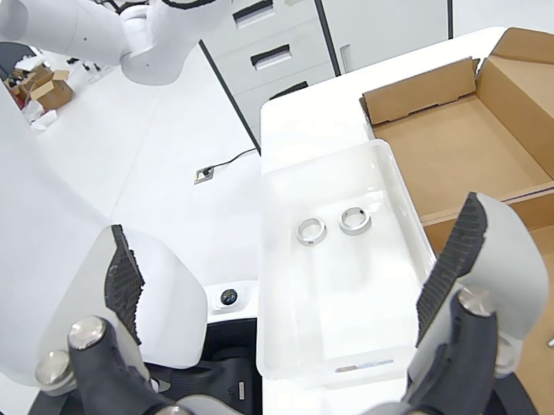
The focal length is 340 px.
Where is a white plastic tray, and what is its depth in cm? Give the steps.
Location: (337, 315)
Edge pixels: (343, 385), (350, 149)
Size in pixels = sqrt((350 - 343)**2 + (385 - 149)**2) = 236 px
Actual size ~ 31.4 cm
Depth = focal length * actual size / size in pixels = 340 * 31.4 / 236 = 45.2 cm
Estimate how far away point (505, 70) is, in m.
0.547
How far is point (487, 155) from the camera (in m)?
0.521
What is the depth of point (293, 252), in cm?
52.5
